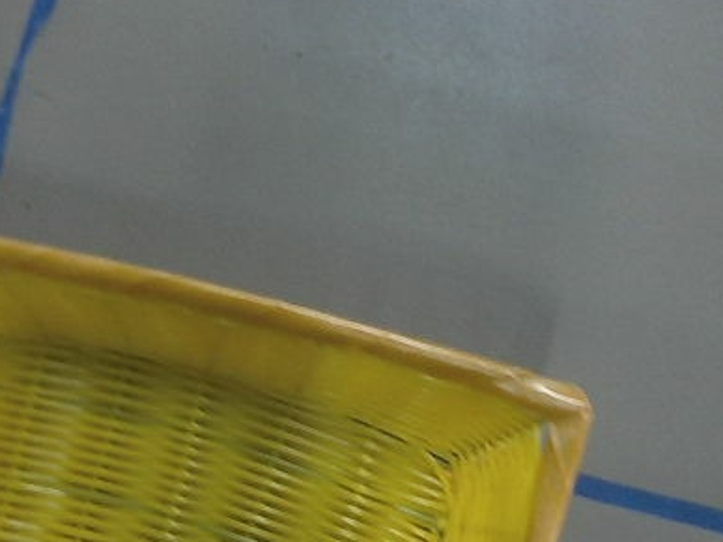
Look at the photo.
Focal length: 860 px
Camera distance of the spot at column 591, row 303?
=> Around 36.6 cm.
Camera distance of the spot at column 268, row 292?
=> Around 36.7 cm.
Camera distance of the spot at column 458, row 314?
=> Around 36.6 cm.
